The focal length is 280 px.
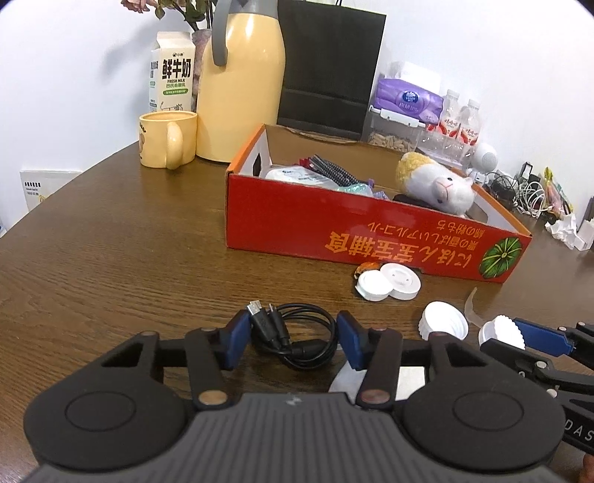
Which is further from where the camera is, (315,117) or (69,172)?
(69,172)

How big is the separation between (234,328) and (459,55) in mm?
753

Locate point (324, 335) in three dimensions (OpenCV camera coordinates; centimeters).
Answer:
(2.0, 5.9, 18.0)

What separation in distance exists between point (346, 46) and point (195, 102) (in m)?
0.314

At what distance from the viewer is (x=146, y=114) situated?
1.193ft

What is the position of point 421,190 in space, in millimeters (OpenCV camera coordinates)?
(150, -69, 301)

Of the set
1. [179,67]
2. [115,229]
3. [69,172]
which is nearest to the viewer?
[115,229]

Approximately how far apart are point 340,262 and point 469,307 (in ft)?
0.436

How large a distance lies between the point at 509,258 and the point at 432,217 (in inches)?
5.11

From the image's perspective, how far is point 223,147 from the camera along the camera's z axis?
0.399 meters

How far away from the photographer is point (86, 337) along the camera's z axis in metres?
0.139

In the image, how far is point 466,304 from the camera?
223 mm

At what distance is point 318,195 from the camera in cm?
20.5

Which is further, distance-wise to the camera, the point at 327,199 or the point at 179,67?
the point at 179,67

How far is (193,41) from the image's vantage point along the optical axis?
403 mm

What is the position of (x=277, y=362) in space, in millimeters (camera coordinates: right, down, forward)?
(-11, 68, 154)

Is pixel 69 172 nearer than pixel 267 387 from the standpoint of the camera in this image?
No

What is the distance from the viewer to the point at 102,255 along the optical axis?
0.667 ft

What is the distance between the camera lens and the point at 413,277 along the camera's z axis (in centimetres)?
23.3

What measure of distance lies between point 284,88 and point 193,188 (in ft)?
0.982

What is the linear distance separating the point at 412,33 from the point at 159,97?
22.45 inches

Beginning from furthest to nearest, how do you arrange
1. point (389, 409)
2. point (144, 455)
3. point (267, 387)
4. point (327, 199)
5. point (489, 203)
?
point (489, 203)
point (327, 199)
point (267, 387)
point (389, 409)
point (144, 455)

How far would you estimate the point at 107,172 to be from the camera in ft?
1.127
